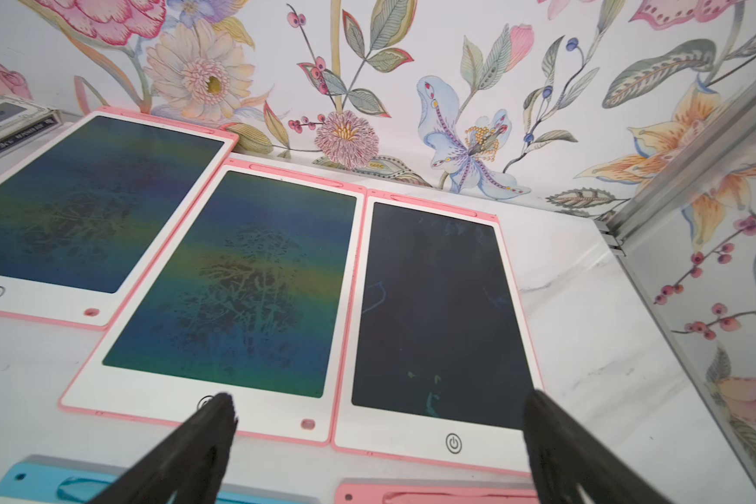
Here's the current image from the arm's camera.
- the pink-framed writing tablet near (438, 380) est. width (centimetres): 19.2
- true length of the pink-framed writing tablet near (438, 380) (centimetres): 29.4
